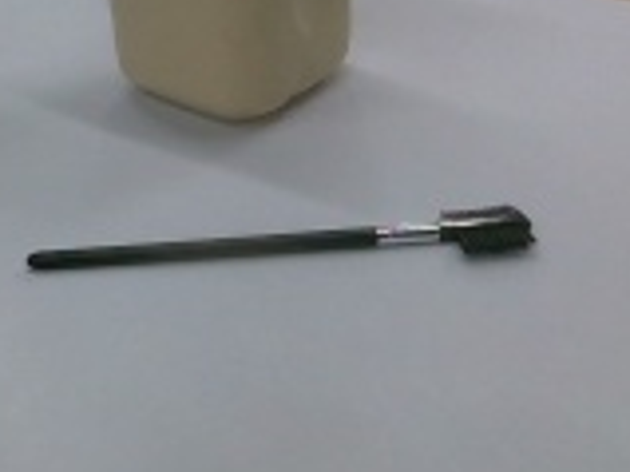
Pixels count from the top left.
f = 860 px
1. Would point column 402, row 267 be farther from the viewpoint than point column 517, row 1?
no
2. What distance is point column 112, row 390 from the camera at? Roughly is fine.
It's 234 mm away.
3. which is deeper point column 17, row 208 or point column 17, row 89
The more distant is point column 17, row 89.
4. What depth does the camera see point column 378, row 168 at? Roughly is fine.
Approximately 324 mm.
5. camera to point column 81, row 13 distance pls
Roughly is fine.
Roughly 441 mm from the viewpoint.
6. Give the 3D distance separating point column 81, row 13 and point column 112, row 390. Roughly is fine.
Around 271 mm, point to point.
